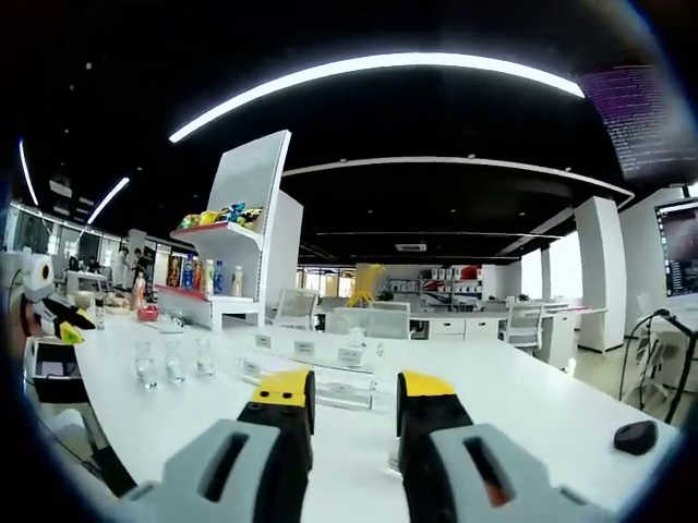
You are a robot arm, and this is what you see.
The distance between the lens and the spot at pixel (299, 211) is 13 feet.
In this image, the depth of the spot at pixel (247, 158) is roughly 5 feet.
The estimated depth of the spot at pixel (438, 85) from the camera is 5 feet.
